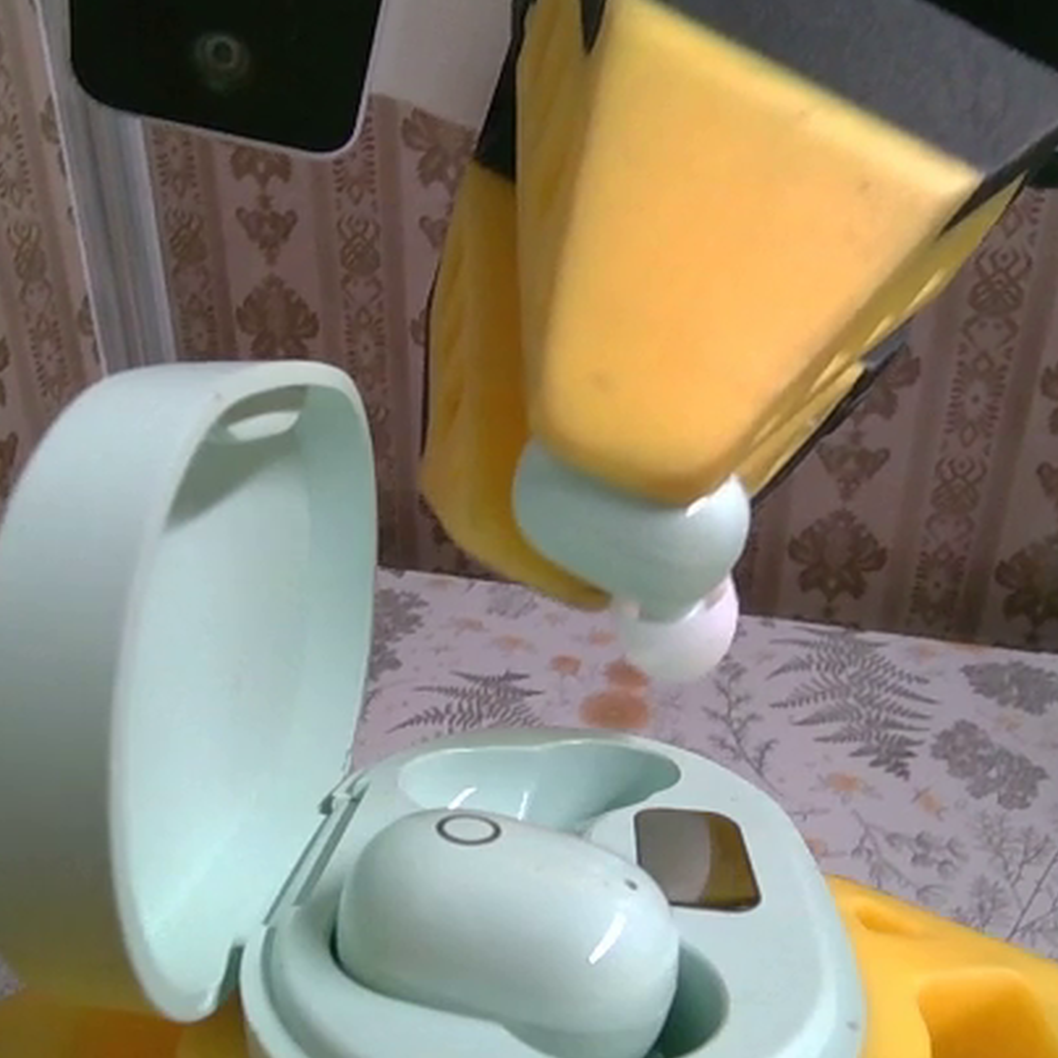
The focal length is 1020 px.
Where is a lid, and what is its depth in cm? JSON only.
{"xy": [168, 650], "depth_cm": 7.1}
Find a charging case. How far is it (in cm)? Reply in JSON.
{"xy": [168, 810], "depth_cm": 7.0}
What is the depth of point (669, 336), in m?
0.080
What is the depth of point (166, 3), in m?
0.137
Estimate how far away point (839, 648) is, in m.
0.652
